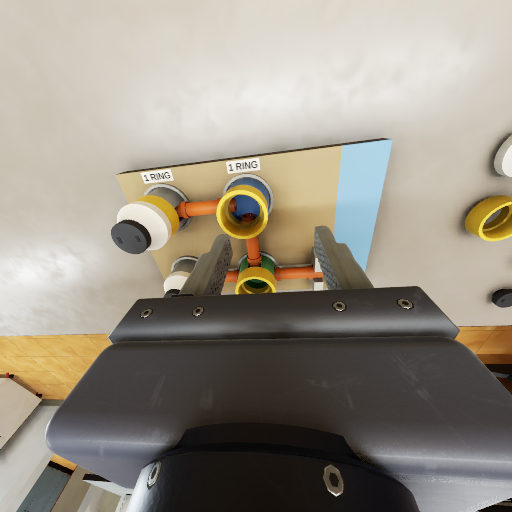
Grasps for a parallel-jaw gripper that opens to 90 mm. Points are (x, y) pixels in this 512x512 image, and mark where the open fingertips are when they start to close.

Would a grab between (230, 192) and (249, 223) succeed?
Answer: No

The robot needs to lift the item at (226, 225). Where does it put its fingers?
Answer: [[214, 191], [277, 213]]

